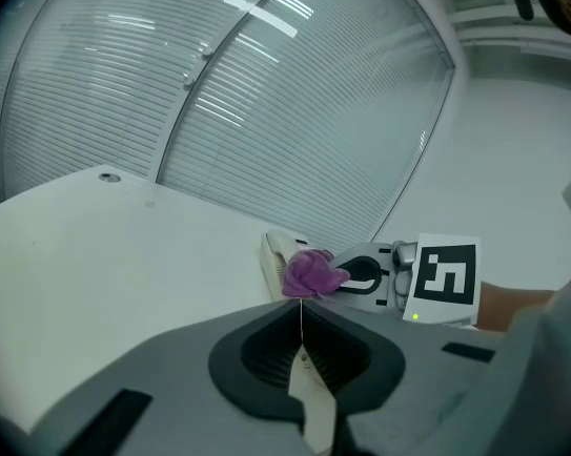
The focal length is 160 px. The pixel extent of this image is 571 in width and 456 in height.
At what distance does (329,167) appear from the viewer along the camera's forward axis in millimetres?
627

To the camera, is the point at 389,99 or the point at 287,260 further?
the point at 389,99

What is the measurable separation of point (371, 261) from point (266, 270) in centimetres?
20.1

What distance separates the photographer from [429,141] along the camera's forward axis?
68.2 cm

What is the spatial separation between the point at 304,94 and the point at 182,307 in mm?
683

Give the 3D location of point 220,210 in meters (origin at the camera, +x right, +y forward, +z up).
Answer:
(-0.222, 0.524, 0.058)

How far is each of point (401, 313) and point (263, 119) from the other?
2.010ft

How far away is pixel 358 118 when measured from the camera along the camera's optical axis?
0.548 metres

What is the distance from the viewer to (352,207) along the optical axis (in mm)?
763

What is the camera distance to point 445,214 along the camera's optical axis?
61.6cm

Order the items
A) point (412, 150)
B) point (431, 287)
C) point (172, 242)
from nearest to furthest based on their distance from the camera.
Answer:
1. point (431, 287)
2. point (172, 242)
3. point (412, 150)

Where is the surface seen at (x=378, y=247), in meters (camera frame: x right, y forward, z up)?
(0.122, 0.189, -0.027)

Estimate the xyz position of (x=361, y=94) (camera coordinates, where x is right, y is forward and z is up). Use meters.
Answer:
(0.307, 0.497, 0.568)

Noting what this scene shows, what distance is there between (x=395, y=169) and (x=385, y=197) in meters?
0.168

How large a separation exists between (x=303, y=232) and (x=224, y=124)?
0.549 meters

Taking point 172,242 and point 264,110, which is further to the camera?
point 264,110

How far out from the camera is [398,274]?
144mm

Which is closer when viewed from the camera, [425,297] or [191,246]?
[425,297]

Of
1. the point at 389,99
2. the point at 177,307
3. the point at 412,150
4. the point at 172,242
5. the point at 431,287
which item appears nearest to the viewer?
the point at 431,287

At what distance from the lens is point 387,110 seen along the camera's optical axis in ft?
1.819

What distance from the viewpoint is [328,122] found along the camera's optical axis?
53.4 cm

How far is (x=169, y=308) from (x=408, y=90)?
119.0 centimetres

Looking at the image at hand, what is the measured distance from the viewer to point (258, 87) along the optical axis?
42.0 centimetres
